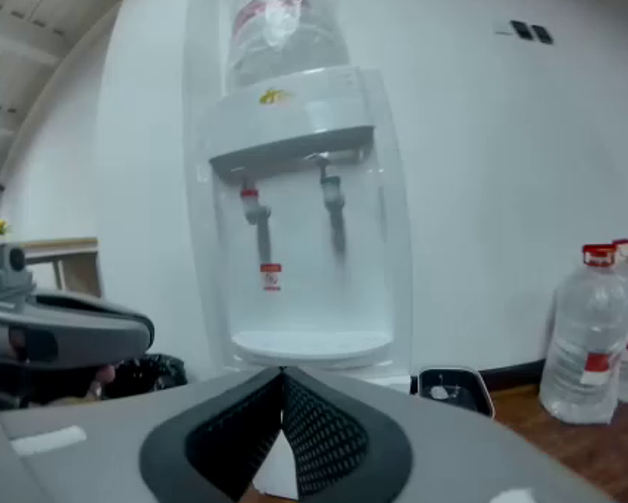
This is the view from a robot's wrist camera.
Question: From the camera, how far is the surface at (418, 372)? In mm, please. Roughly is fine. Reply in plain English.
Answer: It's 596 mm away.

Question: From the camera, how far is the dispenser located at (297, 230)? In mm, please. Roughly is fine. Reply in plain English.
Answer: It's 319 mm away.

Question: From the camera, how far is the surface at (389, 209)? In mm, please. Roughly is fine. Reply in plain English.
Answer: It's 272 mm away.

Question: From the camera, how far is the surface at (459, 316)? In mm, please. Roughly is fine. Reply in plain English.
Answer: It's 565 mm away.

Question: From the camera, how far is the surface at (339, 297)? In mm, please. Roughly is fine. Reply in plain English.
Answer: It's 314 mm away.

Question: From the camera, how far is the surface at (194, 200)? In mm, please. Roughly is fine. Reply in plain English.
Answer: It's 526 mm away.

